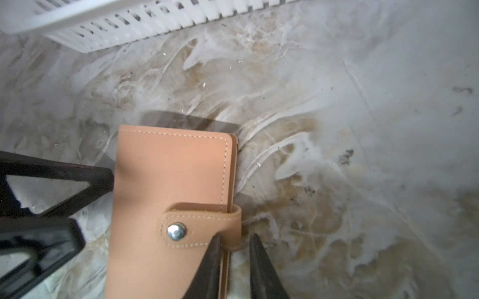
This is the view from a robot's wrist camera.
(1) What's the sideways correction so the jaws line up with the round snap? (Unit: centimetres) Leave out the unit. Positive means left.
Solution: 3.4
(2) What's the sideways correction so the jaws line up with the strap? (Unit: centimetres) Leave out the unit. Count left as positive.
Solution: 2.1
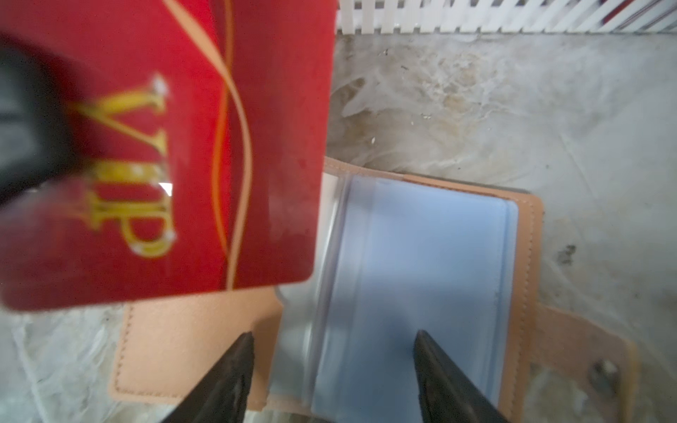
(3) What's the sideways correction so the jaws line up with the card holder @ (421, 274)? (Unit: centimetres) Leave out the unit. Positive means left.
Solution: -3.6
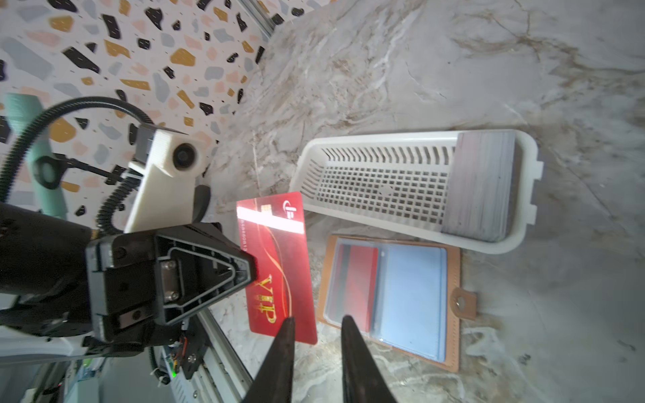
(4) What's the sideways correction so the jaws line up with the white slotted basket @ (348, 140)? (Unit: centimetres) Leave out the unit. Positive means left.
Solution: -4.1
